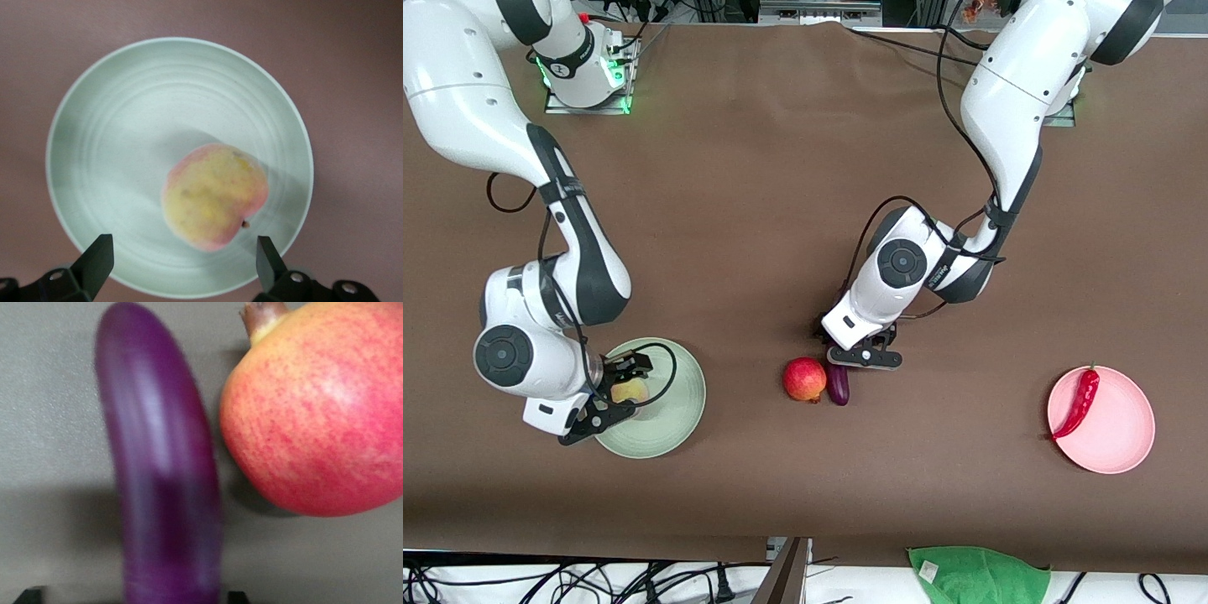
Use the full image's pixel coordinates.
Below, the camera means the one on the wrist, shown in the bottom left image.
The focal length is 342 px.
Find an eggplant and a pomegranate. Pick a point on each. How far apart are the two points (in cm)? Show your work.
Eggplant: at (158, 495), depth: about 11.4 cm
Pomegranate: at (330, 402), depth: about 9.7 cm
Gap across the image: about 5.6 cm
Depth gap = 11.4 - 9.7 = 1.7 cm
Straight-line distance = sqrt(gap across the image^2 + depth gap^2) = sqrt(5.6^2 + 1.7^2) = 5.9 cm
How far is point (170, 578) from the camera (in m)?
0.12
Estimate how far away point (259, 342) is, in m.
0.12
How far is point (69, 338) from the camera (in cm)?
15.0
